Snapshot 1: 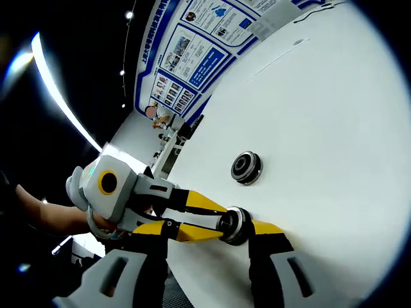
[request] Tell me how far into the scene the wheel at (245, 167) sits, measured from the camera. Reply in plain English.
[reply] 0.159 m, roughly.
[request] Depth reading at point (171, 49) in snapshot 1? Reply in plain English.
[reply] That's 1.818 m.
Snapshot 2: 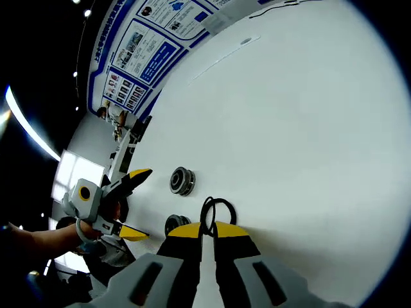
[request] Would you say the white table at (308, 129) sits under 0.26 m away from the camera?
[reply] Yes.
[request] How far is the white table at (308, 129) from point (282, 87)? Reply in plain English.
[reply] About 0.076 m.
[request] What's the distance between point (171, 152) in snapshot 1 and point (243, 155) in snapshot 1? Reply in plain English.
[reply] My estimate is 2.168 m.
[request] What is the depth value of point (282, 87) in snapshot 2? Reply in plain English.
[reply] Roughly 0.143 m from the viewpoint.
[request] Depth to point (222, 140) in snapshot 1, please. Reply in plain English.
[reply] That's 0.317 m.
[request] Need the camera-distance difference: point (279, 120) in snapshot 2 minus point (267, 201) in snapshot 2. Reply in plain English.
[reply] Around 0.021 m deeper.
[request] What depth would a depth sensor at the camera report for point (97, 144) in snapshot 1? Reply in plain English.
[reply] It's 2.879 m away.
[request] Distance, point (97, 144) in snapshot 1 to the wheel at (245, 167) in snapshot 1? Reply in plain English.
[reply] About 4.172 m.
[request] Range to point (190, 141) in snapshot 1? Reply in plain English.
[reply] I'd estimate 0.638 m.
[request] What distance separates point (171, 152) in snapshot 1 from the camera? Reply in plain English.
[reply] Estimated at 2.240 m.
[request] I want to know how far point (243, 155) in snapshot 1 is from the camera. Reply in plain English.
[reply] 0.176 m, roughly.
